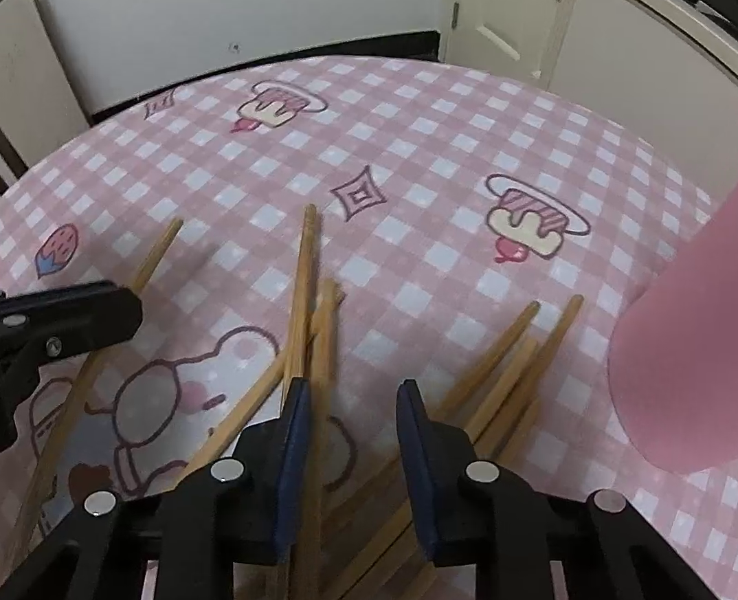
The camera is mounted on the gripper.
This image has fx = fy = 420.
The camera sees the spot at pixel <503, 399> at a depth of 13.6 centimeters.
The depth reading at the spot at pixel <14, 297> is 9.7 centimeters.
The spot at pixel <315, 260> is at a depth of 16.7 centimeters.
